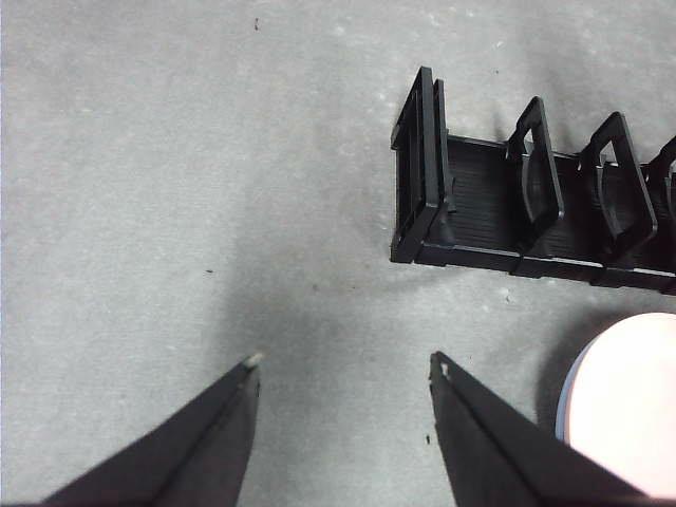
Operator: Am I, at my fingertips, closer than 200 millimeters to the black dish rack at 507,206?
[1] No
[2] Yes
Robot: [1] No
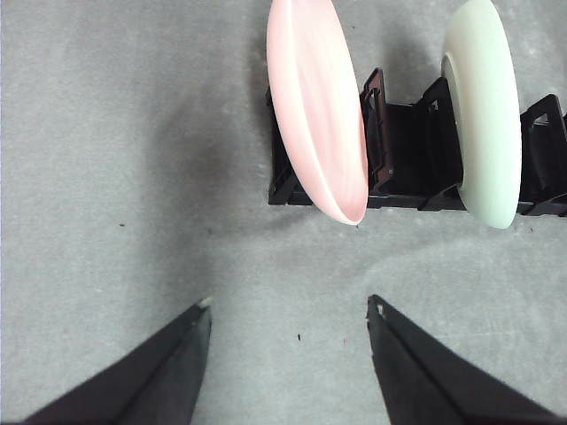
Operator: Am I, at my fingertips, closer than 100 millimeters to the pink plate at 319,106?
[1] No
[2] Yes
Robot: [1] No
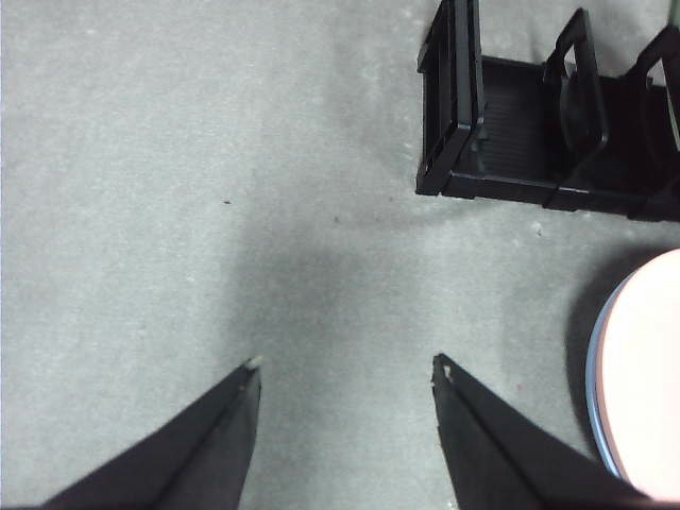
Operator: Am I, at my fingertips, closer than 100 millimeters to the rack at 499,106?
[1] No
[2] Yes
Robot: [1] No
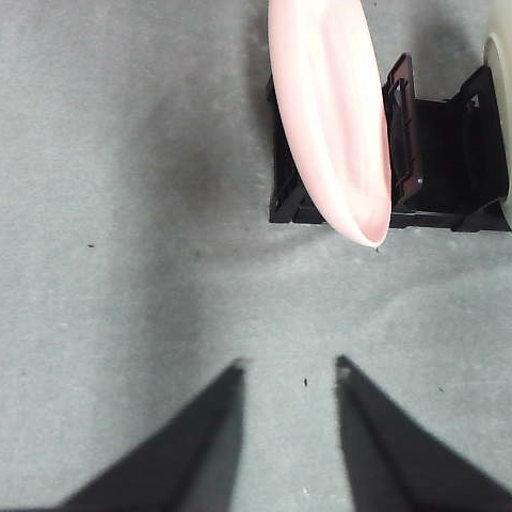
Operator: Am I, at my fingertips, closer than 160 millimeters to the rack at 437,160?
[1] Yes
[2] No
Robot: [2] No
